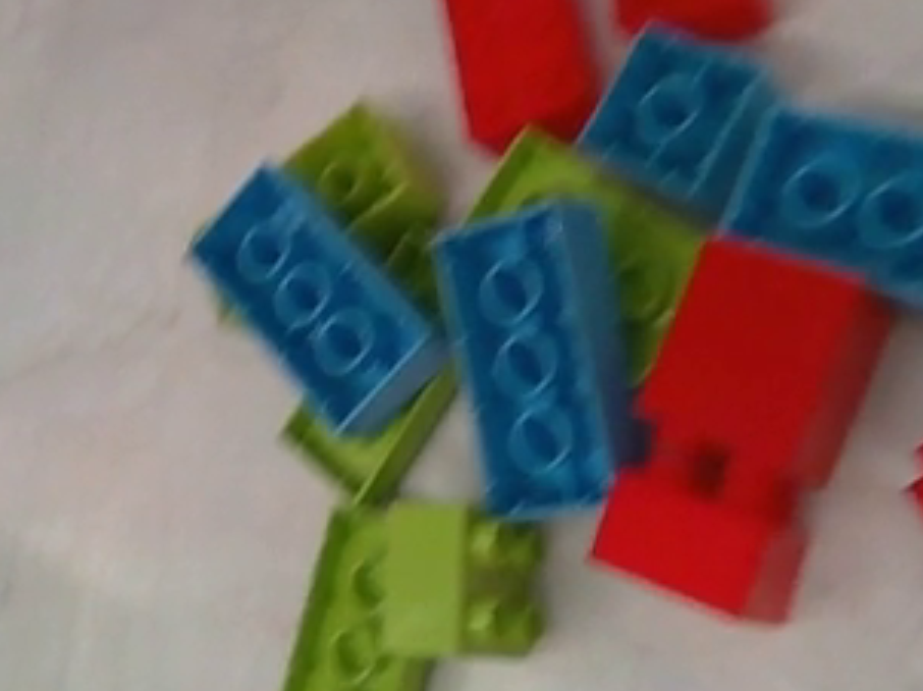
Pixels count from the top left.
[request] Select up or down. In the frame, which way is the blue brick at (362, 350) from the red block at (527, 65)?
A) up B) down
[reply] B) down
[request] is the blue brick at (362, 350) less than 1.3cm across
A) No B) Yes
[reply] A) No
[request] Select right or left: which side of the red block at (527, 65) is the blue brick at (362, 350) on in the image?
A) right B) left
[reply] B) left
